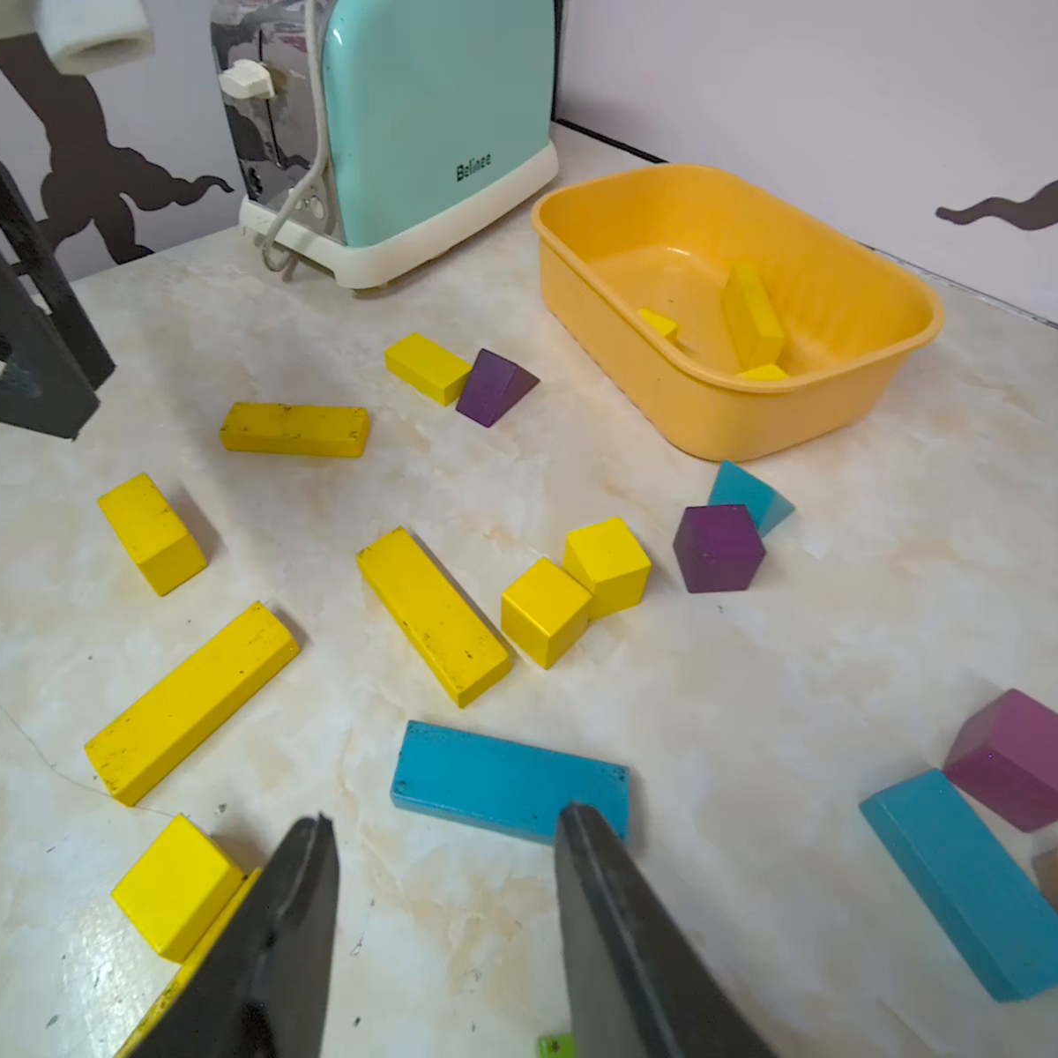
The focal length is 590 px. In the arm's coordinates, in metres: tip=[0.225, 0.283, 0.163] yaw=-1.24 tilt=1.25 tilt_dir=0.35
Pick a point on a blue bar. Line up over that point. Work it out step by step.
Blue bar: at (509, 778)
Going straight down, the gripper lands at: (470, 1001)
Gap right in the image ≈ 0.016 m
Gap up in the image ≈ 0.063 m
Image right, in the arm's axes = (cos(yaw), sin(yaw)) = (cos(-1.24), sin(-1.24)) = (0.325, -0.946)
Image up, in the arm's axes = (-sin(yaw), cos(yaw)) = (0.946, 0.325)
Move = gap right × image right + gap up × image up = 0.016 × (0.325, -0.946) + 0.063 × (0.946, 0.325) = (0.065, 0.005) m
Goal = tip + move = (0.225, 0.283) + (0.065, 0.005) = (0.290, 0.288) m
Length of the move = √(0.065² + 0.005²) = 0.065 m
Lined up to begin with (within 0.02 m)? 0.065 ≥ 0.02, so no
